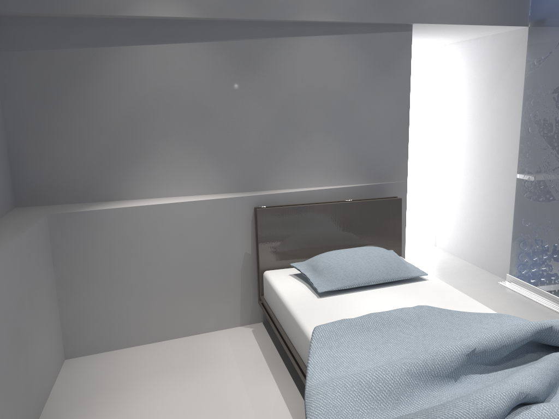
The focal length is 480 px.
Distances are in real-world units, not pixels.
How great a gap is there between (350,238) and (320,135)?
2.42 feet

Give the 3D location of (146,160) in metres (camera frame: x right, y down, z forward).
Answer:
(-0.85, -0.31, 3.08)

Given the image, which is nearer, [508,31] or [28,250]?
[28,250]

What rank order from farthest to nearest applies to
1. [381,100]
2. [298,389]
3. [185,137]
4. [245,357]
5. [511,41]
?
[511,41] > [381,100] > [185,137] > [245,357] > [298,389]

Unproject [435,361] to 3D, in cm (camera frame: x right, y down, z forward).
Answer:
(57, 55, 175)

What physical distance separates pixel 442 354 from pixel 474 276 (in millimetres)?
2611

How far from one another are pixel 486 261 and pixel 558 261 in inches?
32.4

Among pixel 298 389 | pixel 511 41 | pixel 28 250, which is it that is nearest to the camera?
pixel 28 250

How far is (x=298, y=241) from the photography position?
10.5ft

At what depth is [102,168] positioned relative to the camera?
9.92 feet

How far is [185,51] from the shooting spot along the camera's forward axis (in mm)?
3011

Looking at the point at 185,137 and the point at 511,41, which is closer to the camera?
the point at 185,137

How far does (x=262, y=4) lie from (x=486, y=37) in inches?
83.2

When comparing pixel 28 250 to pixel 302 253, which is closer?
pixel 28 250

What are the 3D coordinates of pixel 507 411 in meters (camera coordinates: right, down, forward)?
(0.69, 0.61, 1.47)

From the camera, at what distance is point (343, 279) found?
2737 mm

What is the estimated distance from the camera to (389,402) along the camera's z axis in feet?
5.38

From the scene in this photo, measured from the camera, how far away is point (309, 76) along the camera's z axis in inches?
128

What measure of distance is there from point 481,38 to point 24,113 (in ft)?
11.7

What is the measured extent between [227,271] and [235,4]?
5.53 feet

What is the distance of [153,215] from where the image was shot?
9.67 feet

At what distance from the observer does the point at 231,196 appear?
3153 mm

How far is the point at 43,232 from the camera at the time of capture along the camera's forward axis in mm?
2653
